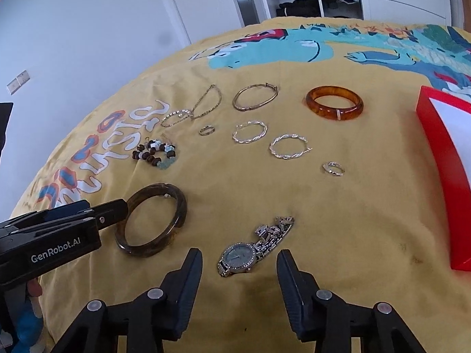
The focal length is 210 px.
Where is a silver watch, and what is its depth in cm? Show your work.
Location: (241, 256)
Edges: (218, 272), (293, 223)
Size in pixels = √((293 − 218)² + (272 − 223)²) = 90 px
Real size ≈ 6.2 cm
Distance = focal length × real size / size in pixels = 210 × 6.2 / 90 = 14.5 cm
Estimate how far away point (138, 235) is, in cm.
16.8
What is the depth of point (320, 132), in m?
0.198
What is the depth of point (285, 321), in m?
0.105
